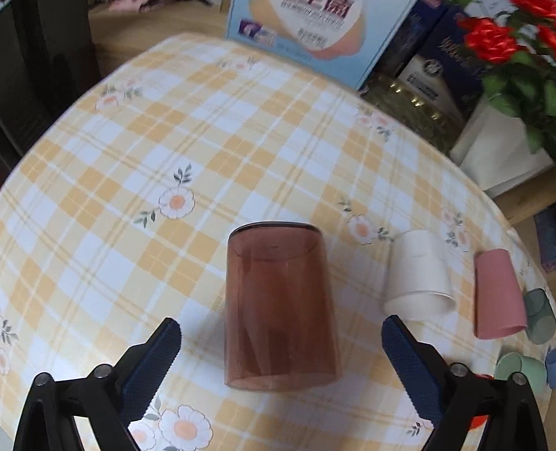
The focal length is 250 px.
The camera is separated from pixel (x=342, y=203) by 239 mm.
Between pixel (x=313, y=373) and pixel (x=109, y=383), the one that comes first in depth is pixel (x=109, y=383).
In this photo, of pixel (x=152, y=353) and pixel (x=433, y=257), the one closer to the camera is pixel (x=152, y=353).
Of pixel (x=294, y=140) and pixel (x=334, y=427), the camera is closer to pixel (x=334, y=427).
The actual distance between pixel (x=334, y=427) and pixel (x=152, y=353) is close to 165 mm.
